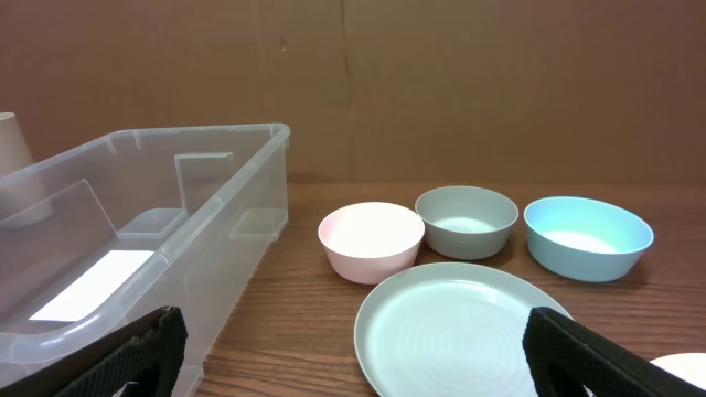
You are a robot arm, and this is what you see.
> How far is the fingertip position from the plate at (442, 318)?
27.2 centimeters
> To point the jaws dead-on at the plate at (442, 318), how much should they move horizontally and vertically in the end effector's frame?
right: 8.7 centimeters, down: 17.4 centimeters
